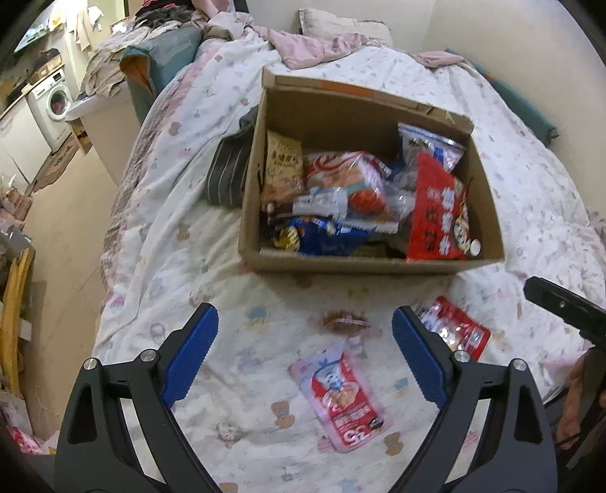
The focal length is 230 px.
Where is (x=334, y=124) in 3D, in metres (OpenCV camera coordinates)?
(0.036, -0.146, 0.258)

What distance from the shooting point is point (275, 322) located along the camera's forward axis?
0.701ft

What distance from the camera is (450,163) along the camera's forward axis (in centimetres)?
24.5

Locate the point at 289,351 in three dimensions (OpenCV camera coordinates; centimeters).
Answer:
(-1.4, 10.1, 20.2)

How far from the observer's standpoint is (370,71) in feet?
1.897

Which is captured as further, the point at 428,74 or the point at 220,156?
the point at 428,74

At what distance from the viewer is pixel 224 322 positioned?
20.4 cm

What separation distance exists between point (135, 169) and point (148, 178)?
91mm

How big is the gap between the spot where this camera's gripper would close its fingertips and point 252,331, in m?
0.102

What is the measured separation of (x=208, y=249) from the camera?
0.256m

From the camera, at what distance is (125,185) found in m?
0.307

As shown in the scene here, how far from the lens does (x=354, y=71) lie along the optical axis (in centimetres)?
58.4

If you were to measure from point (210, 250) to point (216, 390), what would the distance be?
15.4 centimetres

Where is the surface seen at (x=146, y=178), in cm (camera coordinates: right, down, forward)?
(-23.1, -9.6, 27.5)

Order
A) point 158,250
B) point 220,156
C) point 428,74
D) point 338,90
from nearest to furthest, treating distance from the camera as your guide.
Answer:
point 158,250 < point 220,156 < point 338,90 < point 428,74

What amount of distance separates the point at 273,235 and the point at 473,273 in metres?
0.278

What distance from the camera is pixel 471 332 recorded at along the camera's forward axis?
0.218 metres

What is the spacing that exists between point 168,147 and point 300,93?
0.728ft

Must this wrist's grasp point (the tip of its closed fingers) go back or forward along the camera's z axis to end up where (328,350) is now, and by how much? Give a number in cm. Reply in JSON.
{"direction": "forward", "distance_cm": 7.6}

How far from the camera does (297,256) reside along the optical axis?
0.164 meters

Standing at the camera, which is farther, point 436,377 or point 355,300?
point 355,300

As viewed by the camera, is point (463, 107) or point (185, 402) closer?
point (185, 402)

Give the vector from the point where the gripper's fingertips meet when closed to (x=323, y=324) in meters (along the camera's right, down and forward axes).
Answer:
(0.019, 0.044, 0.089)

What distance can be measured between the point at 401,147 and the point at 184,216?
0.948ft

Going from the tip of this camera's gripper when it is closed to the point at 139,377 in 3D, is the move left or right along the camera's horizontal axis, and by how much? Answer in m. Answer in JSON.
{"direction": "left", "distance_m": 0.052}

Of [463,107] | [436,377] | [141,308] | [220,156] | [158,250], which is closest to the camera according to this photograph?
[436,377]

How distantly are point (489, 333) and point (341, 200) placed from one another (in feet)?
0.833
